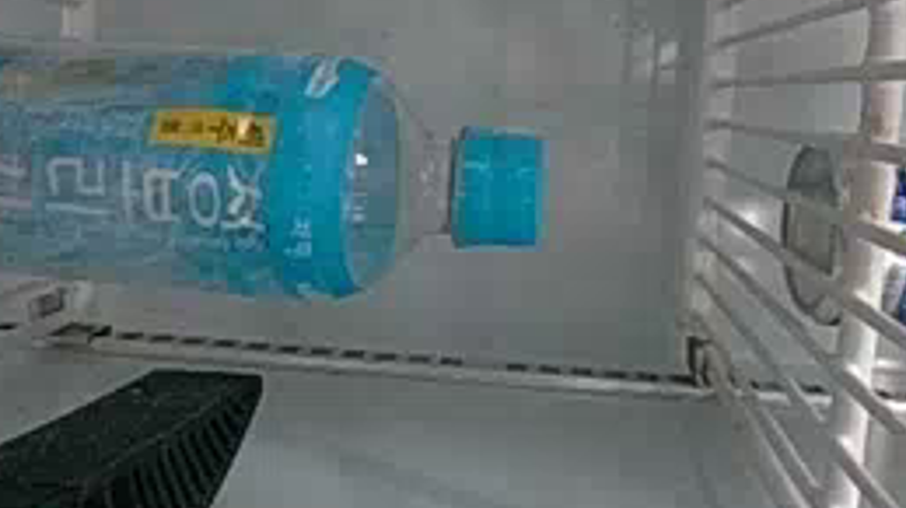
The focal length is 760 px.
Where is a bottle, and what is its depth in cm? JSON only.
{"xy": [246, 176], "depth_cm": 17.3}
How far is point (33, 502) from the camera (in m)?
0.11
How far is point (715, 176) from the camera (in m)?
0.33
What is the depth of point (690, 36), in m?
0.34
